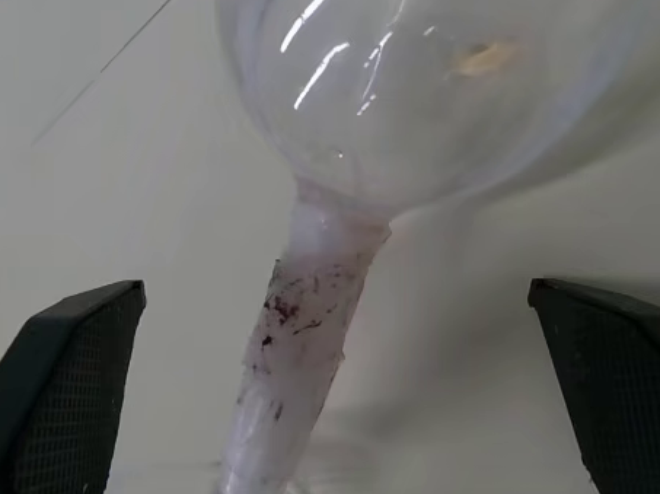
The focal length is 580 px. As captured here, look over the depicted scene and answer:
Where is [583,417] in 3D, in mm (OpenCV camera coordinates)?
(38, 26, 90)

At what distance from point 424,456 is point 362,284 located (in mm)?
47

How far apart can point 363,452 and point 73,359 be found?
10.0 cm

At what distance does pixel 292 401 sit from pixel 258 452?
0.015 m

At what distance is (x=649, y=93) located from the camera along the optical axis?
11.4 centimetres

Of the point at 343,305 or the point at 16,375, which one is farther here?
the point at 343,305

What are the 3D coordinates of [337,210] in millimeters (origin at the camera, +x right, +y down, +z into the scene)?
(1, -7, 120)

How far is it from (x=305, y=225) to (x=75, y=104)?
0.286 metres

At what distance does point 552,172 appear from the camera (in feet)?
0.399

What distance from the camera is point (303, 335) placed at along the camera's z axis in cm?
11.7

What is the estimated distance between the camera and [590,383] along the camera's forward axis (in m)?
0.087

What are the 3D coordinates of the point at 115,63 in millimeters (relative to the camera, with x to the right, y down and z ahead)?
(-118, -101, 307)

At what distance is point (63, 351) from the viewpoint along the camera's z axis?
0.066m

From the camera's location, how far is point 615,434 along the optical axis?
0.266 feet

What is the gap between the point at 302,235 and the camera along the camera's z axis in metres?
0.119

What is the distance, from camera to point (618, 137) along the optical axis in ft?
0.381

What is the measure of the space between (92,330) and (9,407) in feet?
0.058

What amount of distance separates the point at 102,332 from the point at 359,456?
9.3 cm

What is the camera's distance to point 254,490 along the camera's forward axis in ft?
0.426
